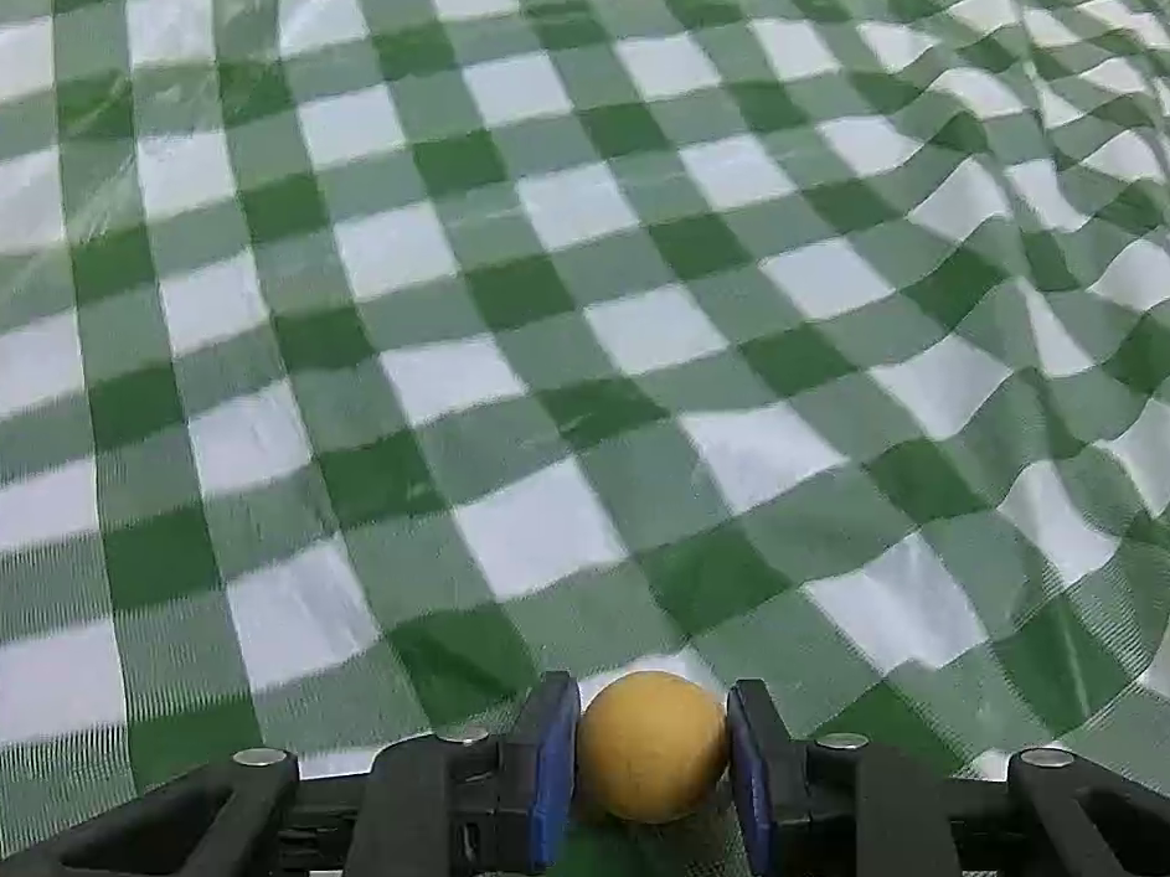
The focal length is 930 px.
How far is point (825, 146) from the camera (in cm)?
32.7
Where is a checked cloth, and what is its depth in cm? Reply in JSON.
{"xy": [344, 196], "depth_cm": 27.8}
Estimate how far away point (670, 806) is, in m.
0.12
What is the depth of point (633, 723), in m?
0.12
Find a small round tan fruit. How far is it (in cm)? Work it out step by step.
Location: (654, 733)
Opposite edges: (651, 671), (651, 823)
Size in pixels = 823 − 671 = 152 px
Actual size ≈ 2.2 cm
Depth = focal length × actual size ÷ size in pixels = 930 × 2.2 ÷ 152 = 13.5 cm
